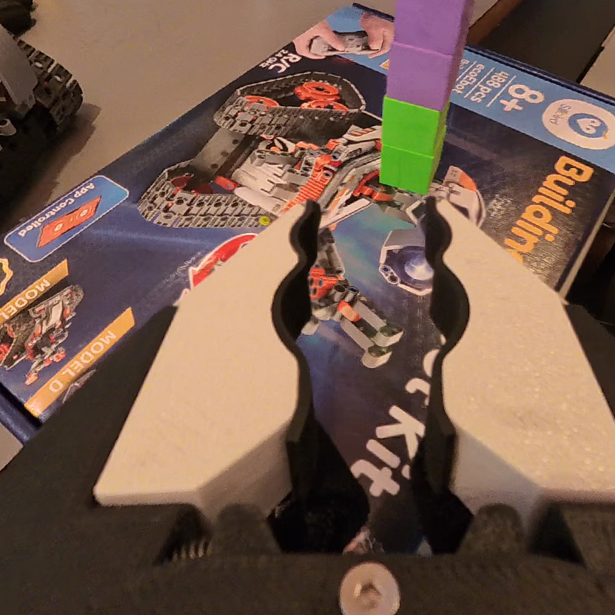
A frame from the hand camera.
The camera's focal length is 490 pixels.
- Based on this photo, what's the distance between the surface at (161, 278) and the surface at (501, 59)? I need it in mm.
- Approximately 249 millimetres
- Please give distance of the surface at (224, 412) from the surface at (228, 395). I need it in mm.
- Approximately 3 millimetres
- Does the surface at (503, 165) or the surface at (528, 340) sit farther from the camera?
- The surface at (503, 165)
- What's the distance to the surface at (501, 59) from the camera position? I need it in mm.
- Approximately 288 millimetres
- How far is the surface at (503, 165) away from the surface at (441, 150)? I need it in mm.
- Approximately 35 millimetres
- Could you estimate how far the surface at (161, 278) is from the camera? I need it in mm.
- Approximately 220 millimetres
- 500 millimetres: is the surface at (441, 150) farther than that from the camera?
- No
